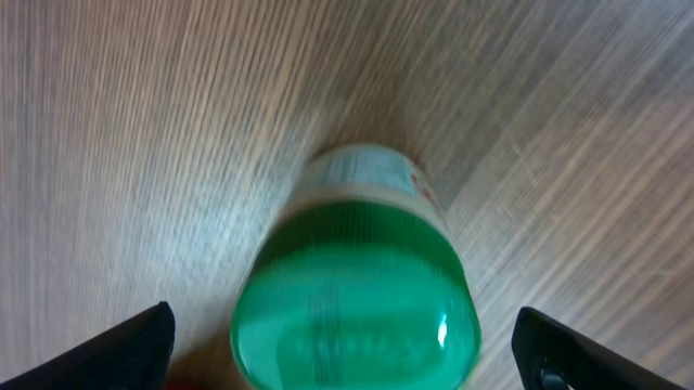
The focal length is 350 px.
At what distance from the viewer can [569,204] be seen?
0.159 m

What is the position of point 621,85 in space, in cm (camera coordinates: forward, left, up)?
(13.7, -11.0, 4.3)

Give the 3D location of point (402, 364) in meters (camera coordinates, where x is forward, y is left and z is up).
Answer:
(0.082, -0.014, -0.040)

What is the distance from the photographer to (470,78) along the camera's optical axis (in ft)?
0.463

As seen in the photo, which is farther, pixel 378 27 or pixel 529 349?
pixel 378 27

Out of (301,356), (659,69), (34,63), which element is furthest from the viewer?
(34,63)

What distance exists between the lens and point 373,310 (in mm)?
80

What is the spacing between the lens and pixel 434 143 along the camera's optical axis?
0.153m

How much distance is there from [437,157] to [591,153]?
0.213 ft

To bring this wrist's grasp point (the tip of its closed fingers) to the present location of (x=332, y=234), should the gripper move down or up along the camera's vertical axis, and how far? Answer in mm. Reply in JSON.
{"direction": "up", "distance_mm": 25}

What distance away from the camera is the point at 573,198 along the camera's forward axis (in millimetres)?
158

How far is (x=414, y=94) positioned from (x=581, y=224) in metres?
0.100

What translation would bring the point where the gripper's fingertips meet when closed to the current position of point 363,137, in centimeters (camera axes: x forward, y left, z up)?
(6.0, -0.9, 6.0)

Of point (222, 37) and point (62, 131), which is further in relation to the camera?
point (62, 131)

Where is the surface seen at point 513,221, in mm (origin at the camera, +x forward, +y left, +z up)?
(165, -80, -13)

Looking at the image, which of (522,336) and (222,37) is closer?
(522,336)

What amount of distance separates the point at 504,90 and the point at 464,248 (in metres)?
0.076

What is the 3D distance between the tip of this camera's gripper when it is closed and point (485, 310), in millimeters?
122

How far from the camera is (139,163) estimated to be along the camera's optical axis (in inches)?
6.67

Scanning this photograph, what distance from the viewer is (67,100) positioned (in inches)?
6.29

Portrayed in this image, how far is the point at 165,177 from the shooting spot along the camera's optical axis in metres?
0.171

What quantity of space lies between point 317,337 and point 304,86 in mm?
104

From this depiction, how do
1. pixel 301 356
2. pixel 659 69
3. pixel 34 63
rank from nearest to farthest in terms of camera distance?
1. pixel 301 356
2. pixel 659 69
3. pixel 34 63

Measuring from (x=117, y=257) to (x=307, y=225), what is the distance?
0.505 ft

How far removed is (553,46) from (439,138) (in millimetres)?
54

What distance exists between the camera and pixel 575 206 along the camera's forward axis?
6.27 inches

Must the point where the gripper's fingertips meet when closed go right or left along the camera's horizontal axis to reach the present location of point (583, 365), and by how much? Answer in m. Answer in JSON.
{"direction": "right", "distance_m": 0.047}
